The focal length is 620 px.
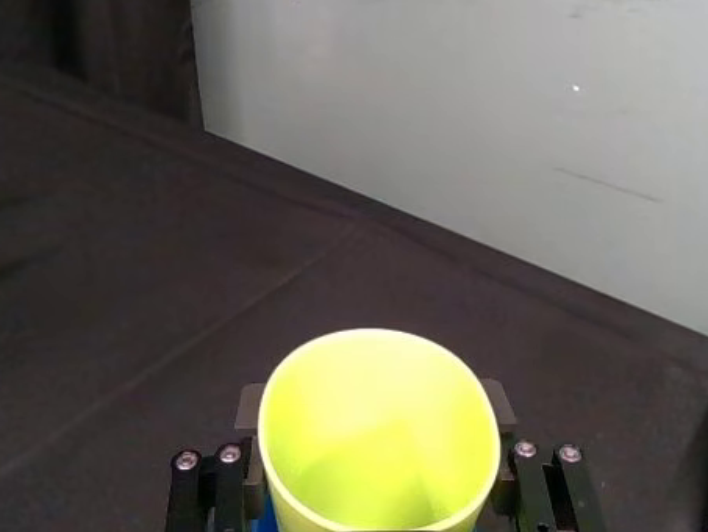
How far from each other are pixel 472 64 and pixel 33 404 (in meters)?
0.558

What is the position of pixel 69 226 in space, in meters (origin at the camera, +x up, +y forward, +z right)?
(0.030, 0.448, -0.211)

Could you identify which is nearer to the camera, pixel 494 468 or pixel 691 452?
pixel 494 468

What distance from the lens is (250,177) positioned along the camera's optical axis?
1.712ft

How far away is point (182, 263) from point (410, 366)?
27.4 centimetres

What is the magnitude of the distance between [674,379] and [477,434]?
0.232 m

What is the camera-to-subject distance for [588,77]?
0.606 meters

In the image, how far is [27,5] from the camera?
0.743 meters

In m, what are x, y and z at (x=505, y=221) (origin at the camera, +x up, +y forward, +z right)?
(0.053, 0.739, 0.180)

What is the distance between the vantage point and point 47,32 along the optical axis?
77.8cm

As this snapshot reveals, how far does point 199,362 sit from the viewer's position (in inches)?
13.36

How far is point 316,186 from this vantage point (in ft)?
1.680

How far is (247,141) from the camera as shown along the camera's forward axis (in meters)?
0.989

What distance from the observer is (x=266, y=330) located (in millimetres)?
363

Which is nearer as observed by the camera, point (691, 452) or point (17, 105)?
point (691, 452)

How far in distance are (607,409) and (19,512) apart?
0.935ft

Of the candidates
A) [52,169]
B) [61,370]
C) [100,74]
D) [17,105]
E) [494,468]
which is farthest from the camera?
[100,74]

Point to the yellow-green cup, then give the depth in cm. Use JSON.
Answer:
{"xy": [377, 437], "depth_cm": 18.6}
